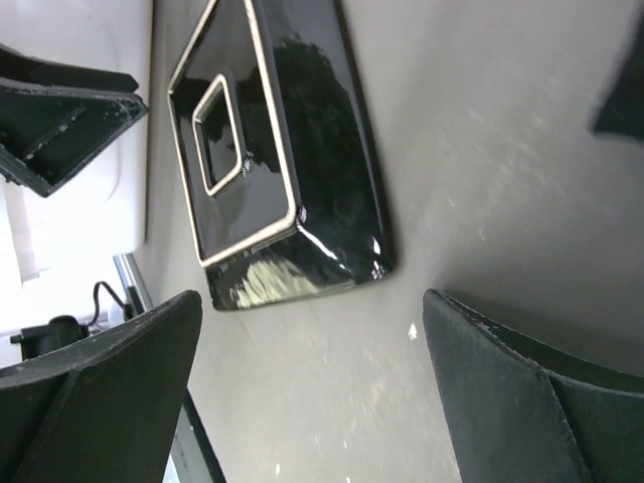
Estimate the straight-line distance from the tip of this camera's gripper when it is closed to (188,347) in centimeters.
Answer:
4.7

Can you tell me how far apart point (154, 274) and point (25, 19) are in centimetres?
29.6

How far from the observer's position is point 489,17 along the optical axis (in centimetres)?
12.0

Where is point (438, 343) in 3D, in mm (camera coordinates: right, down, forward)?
(39, 33, 131)

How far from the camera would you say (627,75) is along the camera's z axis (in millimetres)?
95

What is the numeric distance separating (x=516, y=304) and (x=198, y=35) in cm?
23.7

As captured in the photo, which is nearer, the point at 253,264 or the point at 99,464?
the point at 99,464

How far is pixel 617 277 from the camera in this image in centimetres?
10.2

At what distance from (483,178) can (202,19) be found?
20.2cm

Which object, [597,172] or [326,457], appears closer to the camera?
[597,172]

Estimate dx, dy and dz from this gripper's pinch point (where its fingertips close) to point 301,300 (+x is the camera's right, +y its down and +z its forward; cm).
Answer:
(-0.8, 1.2, 7.7)

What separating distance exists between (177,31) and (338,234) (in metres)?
0.272

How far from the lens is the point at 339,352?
204 mm

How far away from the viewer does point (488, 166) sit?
0.126 metres

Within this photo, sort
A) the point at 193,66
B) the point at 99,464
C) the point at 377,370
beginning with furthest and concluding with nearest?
the point at 193,66
the point at 377,370
the point at 99,464

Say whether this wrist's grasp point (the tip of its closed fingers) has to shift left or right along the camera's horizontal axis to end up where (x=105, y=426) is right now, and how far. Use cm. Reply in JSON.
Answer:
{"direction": "left", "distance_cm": 4.1}

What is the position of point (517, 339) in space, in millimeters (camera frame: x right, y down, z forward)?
(48, 23, 95)

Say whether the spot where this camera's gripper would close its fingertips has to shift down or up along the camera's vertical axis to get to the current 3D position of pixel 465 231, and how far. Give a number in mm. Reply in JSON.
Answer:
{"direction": "up", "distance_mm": 25}

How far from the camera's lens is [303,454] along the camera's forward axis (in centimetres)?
24.9

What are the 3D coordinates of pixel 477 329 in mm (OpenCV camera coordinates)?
(40, 22, 102)

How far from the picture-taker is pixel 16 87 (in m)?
0.220

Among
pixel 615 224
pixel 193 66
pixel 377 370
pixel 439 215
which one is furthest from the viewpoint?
pixel 193 66

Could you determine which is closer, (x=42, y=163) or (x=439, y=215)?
(x=439, y=215)

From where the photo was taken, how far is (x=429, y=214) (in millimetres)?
148

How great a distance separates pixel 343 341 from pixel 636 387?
147 mm

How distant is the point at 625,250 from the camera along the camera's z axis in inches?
3.92

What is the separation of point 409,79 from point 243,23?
103 millimetres
